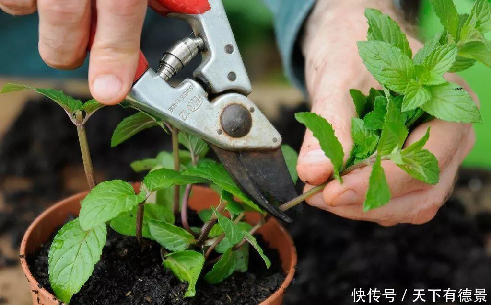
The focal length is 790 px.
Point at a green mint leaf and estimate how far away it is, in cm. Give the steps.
Location: (220, 180)
Edges: (196, 165), (262, 209)
Size in pixels = √((262 − 196)² + (209 − 165)²) = 79 px
Real size ≈ 3.1 cm
Depth = focal length × real size ÷ size in pixels = 790 × 3.1 ÷ 79 = 31.0 cm
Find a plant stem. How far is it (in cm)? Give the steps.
Location: (322, 186)
Edges: (280, 209), (375, 155)
Size in pixels = √((375 − 280)² + (209 − 155)²) = 109 px
Real size ≈ 4.4 cm
Depth = focal length × real size ÷ size in pixels = 790 × 4.4 ÷ 109 = 31.9 cm
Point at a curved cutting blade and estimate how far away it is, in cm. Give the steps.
Location: (261, 177)
Edges: (212, 144), (291, 220)
Size in pixels = √((291 − 212)² + (220 − 144)²) = 110 px
Real size ≈ 4.5 cm
Depth = focal length × real size ÷ size in pixels = 790 × 4.5 ÷ 110 = 32.3 cm
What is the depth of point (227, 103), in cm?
31.6
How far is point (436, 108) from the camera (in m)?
0.304
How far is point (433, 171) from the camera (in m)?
0.292
